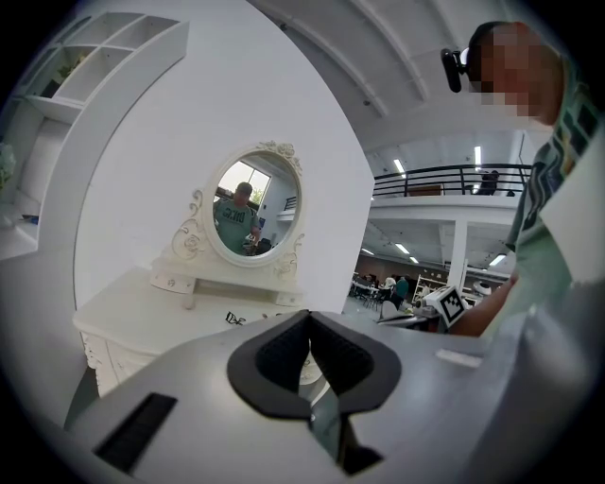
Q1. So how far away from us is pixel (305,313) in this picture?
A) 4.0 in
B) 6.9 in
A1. A)

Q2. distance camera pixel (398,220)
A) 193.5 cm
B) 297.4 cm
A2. B)

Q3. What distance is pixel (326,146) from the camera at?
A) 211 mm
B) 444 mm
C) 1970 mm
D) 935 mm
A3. D)

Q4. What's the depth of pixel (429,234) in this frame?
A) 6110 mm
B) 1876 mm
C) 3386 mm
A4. C)

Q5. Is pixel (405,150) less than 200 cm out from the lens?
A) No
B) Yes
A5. A)

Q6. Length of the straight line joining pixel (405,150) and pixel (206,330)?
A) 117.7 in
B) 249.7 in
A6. B)

